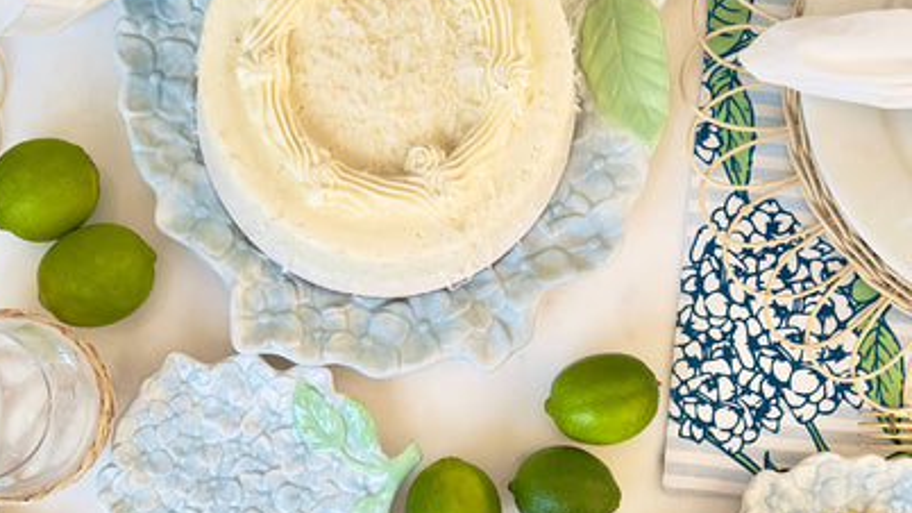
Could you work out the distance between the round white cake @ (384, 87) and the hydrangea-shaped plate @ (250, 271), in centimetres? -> Looks like 12.3 cm.
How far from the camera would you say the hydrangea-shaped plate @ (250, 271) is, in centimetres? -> Around 101.5 cm.
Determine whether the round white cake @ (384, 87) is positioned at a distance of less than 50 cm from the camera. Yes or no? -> No.
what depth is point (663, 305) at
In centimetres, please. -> Maybe 106.5 cm.
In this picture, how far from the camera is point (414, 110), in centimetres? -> Roughly 96.1 cm from the viewpoint.
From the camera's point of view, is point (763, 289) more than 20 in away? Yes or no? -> Yes.
